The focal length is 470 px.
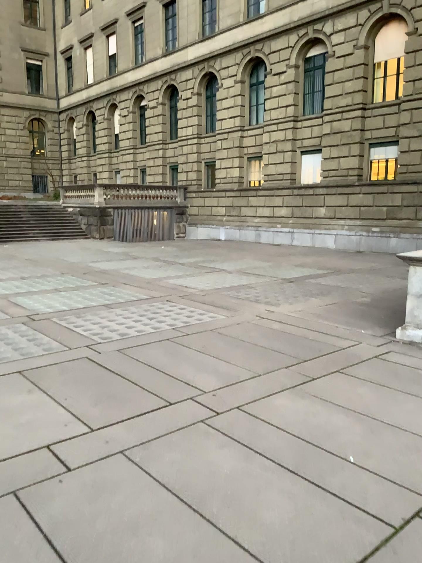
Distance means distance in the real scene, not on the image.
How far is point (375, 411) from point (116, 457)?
2.18 meters

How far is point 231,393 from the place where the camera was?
4.32 metres

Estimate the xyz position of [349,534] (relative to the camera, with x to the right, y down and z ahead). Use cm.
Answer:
(74, 137, 247)

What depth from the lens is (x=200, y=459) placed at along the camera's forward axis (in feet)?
10.5

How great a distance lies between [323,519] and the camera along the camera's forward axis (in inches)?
102

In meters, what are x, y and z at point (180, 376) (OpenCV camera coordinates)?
(-0.30, 1.03, 4.75)

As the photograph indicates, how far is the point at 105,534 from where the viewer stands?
2447mm

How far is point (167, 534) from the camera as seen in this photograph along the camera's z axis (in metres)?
2.45

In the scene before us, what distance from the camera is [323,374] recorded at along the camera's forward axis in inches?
189

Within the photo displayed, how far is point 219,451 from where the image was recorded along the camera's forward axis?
332 cm

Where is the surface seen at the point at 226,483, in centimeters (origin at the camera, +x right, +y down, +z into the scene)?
(10, 131, 292)

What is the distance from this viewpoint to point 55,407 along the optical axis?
3.99m

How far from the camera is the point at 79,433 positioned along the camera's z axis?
3545 millimetres

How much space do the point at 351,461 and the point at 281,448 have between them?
0.49 metres

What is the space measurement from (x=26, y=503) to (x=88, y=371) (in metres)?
2.15
